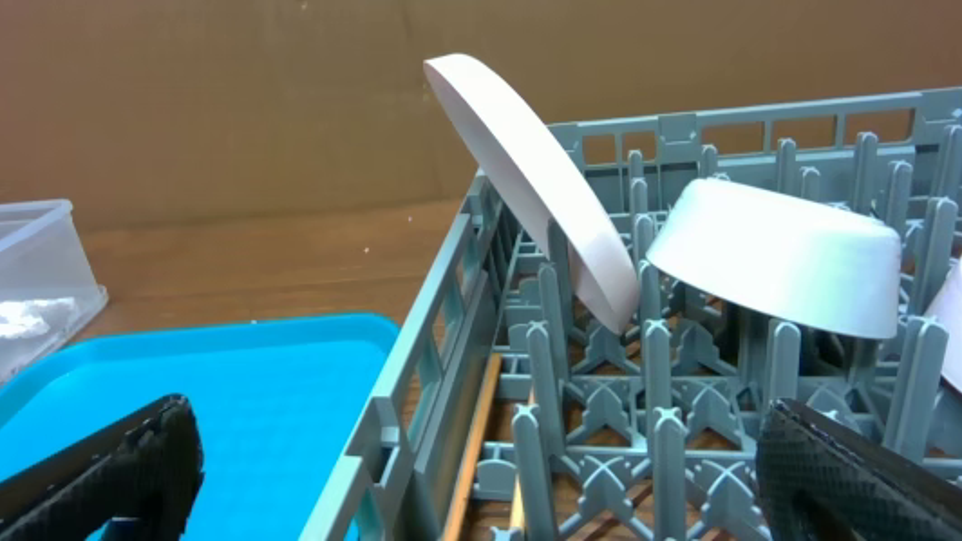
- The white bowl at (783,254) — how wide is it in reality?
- 5.2 centimetres
